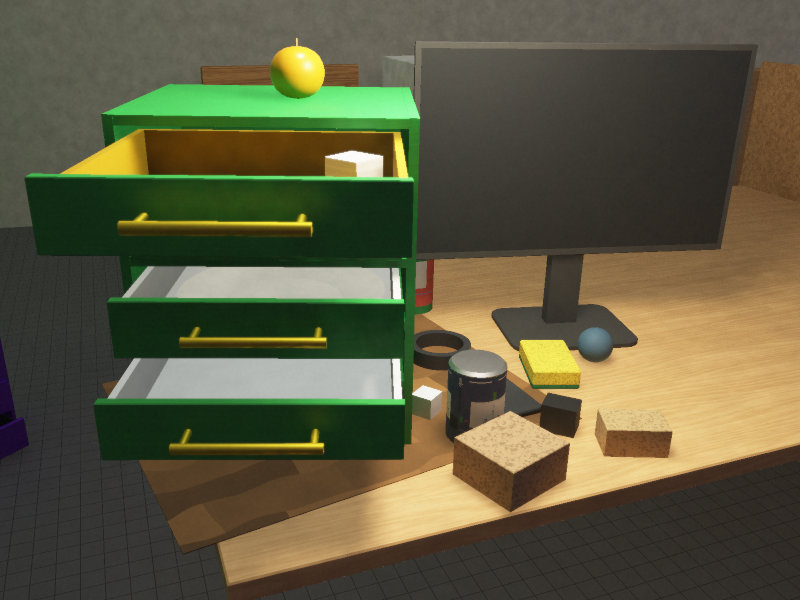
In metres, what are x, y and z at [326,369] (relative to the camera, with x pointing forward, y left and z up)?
(0.960, 0.093, -0.088)

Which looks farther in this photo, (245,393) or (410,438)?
(410,438)

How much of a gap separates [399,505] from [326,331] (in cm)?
22.3

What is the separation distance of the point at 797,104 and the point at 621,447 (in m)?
1.644

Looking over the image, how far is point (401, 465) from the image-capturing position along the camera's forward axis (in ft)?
3.056

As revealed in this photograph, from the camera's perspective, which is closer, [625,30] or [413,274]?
[413,274]

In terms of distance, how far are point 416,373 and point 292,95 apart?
45.4 centimetres

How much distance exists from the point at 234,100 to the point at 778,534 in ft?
5.645

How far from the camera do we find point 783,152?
2.215 meters

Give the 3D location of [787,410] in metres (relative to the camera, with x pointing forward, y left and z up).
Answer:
(1.075, -0.550, -0.157)

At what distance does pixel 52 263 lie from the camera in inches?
144.69

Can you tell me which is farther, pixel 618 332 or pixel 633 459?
pixel 618 332

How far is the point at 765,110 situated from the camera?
7.403 ft

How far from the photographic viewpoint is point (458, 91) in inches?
44.81

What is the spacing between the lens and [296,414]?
756 millimetres

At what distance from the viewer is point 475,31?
4.404 m

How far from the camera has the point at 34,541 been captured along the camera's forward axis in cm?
183.0

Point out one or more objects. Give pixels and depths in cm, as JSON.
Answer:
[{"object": "block", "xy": [560, 414], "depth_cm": 99.1}, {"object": "can", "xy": [474, 390], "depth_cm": 93.0}]
